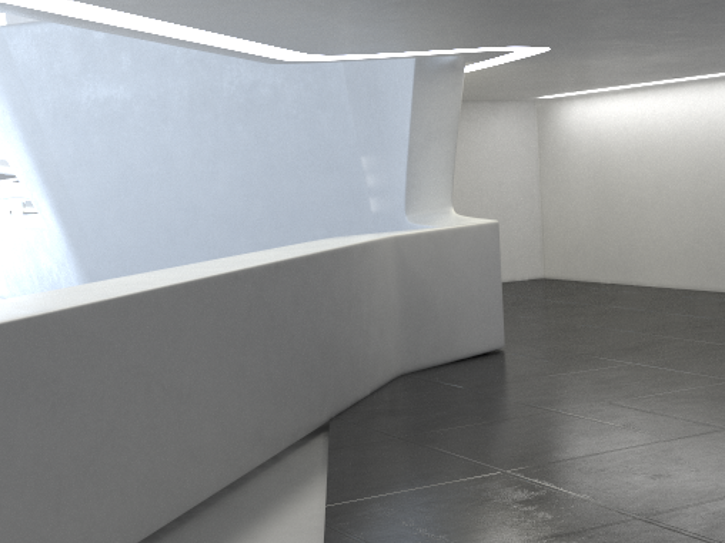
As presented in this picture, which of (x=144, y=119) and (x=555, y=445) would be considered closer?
(x=555, y=445)

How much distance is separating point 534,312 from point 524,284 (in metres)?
5.28

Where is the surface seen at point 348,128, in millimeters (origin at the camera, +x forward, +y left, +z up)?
(20850, 221, 2354)

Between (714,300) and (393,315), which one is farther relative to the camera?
(714,300)

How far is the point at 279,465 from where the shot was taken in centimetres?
1130

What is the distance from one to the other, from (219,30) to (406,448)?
405 cm

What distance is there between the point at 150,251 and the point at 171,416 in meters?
14.9

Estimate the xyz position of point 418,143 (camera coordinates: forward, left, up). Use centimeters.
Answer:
(1792, -80, 183)

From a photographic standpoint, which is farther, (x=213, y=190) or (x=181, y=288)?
(x=213, y=190)

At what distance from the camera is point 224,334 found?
33.8ft

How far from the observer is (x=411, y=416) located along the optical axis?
12.6 m

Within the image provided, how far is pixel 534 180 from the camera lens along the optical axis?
2707 centimetres

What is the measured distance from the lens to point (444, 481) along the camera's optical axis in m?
9.91

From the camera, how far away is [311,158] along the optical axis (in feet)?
70.2

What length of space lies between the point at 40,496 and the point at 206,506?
8.17 feet

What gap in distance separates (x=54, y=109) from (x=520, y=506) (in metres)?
18.4

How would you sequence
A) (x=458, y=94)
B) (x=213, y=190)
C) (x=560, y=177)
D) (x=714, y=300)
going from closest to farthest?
(x=458, y=94) < (x=714, y=300) < (x=213, y=190) < (x=560, y=177)

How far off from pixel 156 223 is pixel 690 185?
9891 mm

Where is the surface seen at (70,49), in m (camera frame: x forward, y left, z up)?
(24.82, 5.62, 4.32)

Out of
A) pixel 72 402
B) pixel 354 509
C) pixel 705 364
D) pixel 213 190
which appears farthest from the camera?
pixel 213 190

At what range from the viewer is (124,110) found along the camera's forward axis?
2405 cm

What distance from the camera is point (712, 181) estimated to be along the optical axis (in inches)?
881

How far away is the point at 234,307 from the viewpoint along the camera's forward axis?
1051 cm
